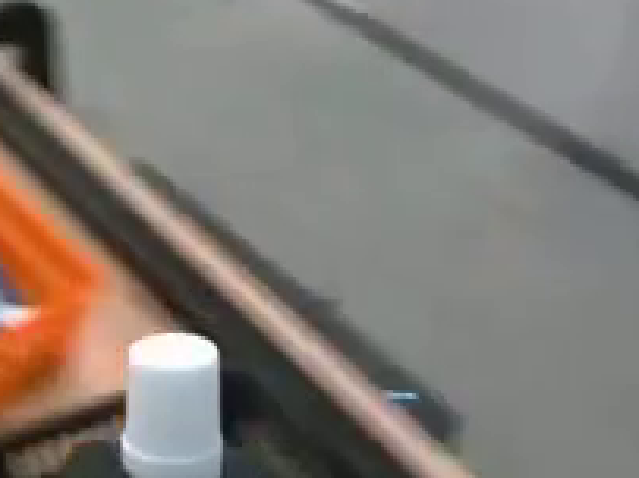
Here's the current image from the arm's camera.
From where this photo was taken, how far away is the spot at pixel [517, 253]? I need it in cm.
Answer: 187.8 centimetres
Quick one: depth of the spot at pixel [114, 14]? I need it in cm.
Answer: 234.0 centimetres
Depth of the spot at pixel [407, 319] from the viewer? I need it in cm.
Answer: 171.7 centimetres
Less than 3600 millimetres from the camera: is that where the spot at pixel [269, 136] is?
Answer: yes
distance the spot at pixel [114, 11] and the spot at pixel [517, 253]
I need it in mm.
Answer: 1081 millimetres
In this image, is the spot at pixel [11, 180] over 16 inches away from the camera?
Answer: yes
